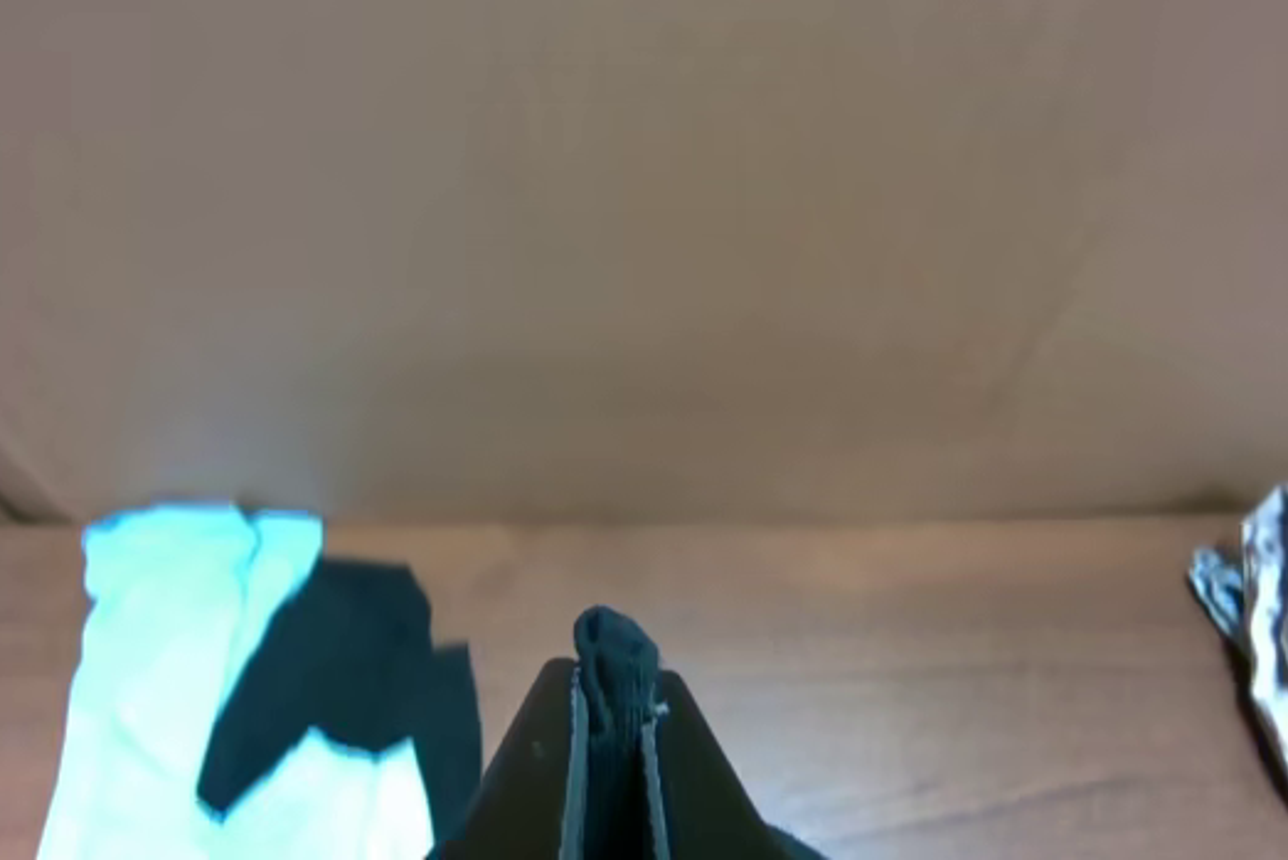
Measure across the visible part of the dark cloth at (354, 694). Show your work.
Real size ~ 19.4 cm
Edges: (237, 682), (476, 708)
Apparent size = sqrt((476 - 237)**2 + (708 - 682)**2) = 240 px
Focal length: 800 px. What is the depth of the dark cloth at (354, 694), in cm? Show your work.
Distance = focal length * real size / apparent size = 800 * 19.4 / 240 = 64.7 cm
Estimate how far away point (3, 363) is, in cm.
57.3
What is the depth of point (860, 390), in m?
0.644
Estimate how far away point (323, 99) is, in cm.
42.6
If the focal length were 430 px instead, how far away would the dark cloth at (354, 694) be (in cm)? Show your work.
Distance = focal length * real size / apparent size = 430 * 19.4 / 240 = 34.8 cm
